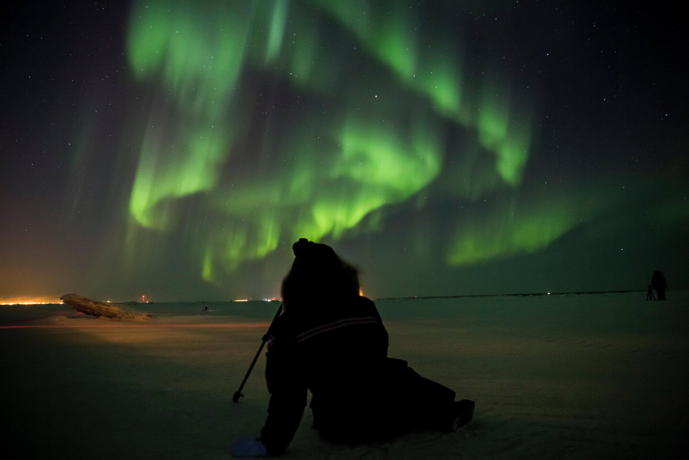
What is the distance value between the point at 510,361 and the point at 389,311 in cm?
2627

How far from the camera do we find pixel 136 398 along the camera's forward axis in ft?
17.0

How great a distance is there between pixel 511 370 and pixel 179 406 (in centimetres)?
529

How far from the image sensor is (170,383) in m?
6.13

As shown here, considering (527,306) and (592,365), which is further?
(527,306)

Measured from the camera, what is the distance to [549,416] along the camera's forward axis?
416 centimetres

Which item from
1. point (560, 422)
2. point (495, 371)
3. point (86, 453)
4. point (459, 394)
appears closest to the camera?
point (86, 453)

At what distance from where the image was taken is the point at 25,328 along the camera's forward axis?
16.2 meters

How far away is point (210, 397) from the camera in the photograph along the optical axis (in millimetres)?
5348

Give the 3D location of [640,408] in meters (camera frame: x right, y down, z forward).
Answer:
(3.30, 1.98, 4.31)

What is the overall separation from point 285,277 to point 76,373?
5517 millimetres

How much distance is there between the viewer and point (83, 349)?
982 cm

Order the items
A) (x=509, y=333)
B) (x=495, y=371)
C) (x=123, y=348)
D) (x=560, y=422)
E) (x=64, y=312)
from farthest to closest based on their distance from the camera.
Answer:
(x=64, y=312) → (x=509, y=333) → (x=123, y=348) → (x=495, y=371) → (x=560, y=422)

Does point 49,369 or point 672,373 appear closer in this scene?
point 672,373

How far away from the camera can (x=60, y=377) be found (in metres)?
6.40

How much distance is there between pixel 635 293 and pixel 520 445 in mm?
73168

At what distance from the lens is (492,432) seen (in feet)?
12.3

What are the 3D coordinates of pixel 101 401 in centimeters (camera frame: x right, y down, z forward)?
(-314, 221, 501)

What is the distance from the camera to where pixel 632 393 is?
492cm

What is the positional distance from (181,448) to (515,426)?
3.22m

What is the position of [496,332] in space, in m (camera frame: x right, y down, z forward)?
(5.06, 3.41, 12.93)

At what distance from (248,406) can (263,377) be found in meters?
1.91

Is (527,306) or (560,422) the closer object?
(560,422)
